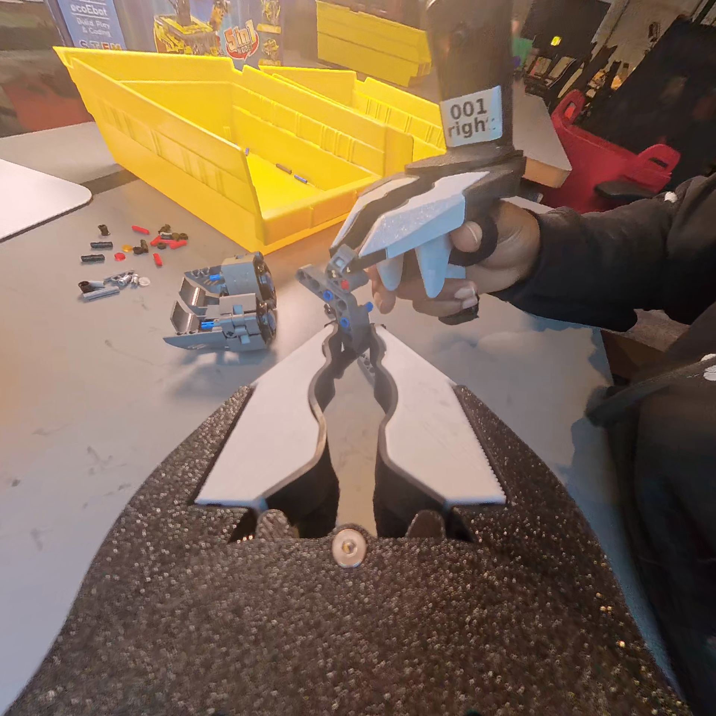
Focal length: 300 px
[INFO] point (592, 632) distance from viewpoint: 46 mm.
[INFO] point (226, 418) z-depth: 83 mm.
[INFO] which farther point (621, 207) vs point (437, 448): Point (621, 207).
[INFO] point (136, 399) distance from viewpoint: 197 mm.
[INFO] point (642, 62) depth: 948 mm.
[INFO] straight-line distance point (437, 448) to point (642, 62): 1564 mm.
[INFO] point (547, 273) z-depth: 280 mm.
